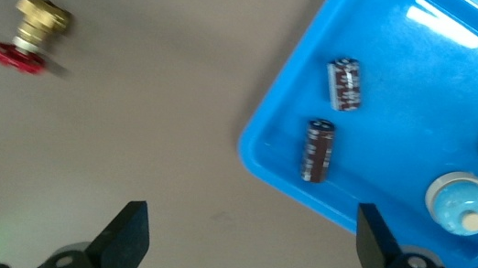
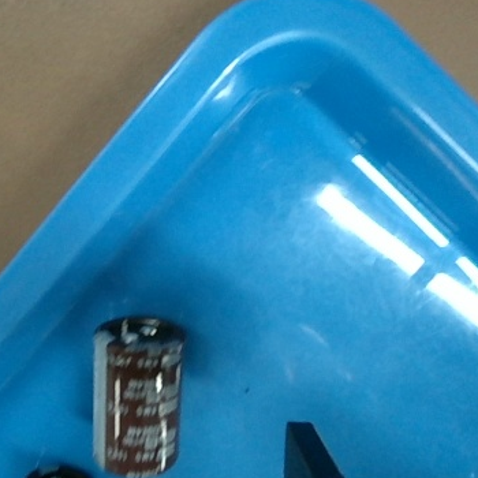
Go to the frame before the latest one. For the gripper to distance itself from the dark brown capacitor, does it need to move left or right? left
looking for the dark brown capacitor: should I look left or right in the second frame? left
